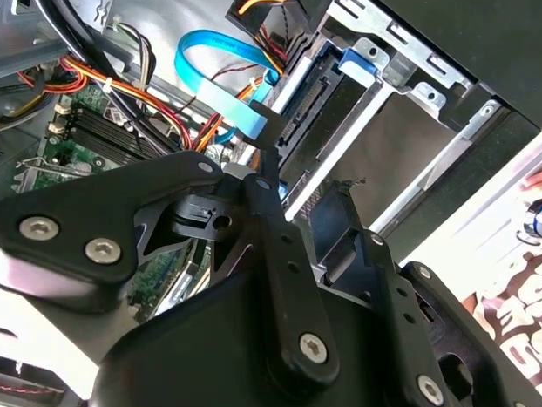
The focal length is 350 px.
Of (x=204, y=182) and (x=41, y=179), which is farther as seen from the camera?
(x=41, y=179)

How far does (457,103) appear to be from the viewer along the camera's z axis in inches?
6.10

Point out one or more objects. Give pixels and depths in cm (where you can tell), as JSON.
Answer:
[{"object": "silver cage", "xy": [413, 126], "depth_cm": 23.7}, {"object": "light blue flat cable", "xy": [193, 75]}]

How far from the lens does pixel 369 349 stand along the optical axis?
0.261ft

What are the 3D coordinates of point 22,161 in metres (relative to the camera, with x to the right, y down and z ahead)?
(-0.223, -0.038, 0.307)

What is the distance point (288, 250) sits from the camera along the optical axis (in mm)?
88

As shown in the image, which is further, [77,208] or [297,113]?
[297,113]

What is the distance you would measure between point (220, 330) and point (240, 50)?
0.164 metres

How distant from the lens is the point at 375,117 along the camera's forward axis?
31.0 cm

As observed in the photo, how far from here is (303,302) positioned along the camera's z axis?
2.88 inches

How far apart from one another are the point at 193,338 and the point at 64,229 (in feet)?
0.109

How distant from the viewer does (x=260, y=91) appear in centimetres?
23.9

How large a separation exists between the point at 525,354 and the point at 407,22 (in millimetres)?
619

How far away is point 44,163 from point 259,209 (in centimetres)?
30.8

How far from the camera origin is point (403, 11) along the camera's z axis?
13.0cm

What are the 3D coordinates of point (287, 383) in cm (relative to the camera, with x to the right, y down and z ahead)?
(0.3, 3.1, 6.0)

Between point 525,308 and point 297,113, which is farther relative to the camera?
point 525,308

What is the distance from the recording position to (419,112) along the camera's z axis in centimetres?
23.7
